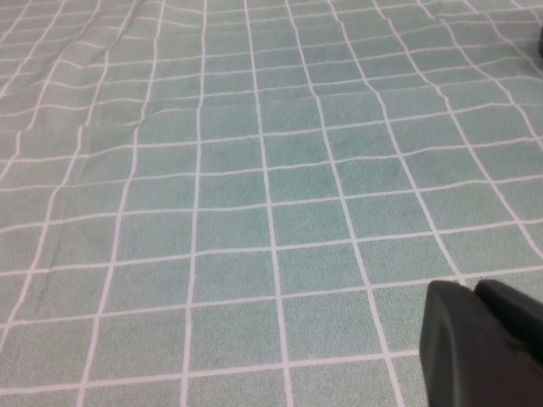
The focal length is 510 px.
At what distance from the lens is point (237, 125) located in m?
0.39

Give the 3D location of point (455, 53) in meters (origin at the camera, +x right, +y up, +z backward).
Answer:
(0.163, 0.137, -0.450)

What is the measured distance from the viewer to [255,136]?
1.248ft

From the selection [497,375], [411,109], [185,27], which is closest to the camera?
[497,375]

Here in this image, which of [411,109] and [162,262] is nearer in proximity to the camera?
[162,262]

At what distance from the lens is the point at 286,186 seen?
33.4 centimetres

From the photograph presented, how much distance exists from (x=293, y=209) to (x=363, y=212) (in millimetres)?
43

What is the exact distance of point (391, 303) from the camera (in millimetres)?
259

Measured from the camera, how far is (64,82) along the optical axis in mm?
467

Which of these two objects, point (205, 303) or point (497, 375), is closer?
point (497, 375)

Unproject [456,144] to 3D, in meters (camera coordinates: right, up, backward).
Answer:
(0.129, 0.045, -0.352)

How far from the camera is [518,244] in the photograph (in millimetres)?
282

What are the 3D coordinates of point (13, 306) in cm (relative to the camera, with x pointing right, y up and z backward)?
(-13.5, -5.1, -27.4)

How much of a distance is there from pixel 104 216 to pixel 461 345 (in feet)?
0.92

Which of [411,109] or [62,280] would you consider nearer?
[62,280]

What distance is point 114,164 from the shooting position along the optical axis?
36.6 centimetres

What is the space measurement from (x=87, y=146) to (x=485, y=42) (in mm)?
352

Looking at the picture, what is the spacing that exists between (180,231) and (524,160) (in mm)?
225

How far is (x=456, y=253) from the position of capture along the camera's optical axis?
280mm

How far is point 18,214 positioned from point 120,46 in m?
0.25

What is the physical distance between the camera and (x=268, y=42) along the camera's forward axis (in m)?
0.50

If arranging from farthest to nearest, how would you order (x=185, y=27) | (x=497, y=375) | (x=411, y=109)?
(x=185, y=27), (x=411, y=109), (x=497, y=375)

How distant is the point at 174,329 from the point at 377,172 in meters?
0.17
